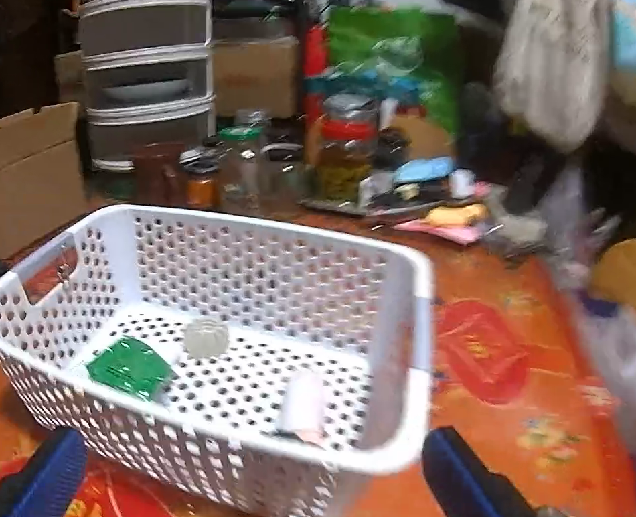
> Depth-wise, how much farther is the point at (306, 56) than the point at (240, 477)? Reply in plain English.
Relative to the camera, the point at (306, 56) is deeper than the point at (240, 477) by 87.8cm.
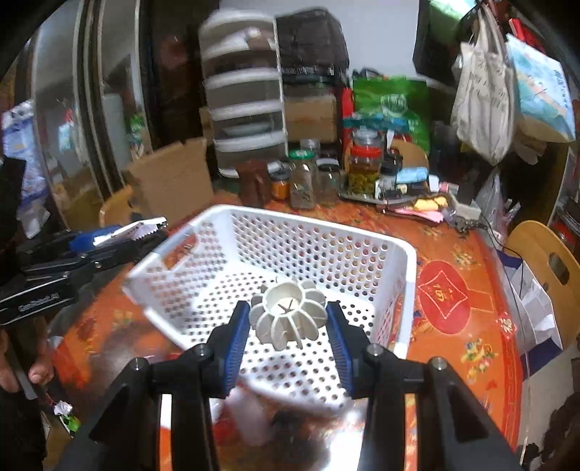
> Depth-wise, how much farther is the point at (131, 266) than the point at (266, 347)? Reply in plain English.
Relative to the camera, the point at (131, 266) is deeper than the point at (266, 347) by 17.1cm.
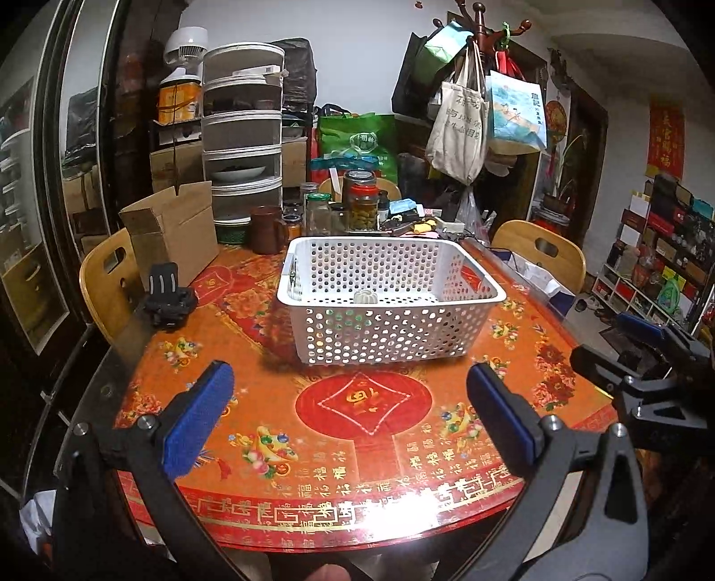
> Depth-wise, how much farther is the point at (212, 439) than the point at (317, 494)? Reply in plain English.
Relative to the camera, the point at (212, 439) is deeper than the point at (317, 494) by 3.9cm.
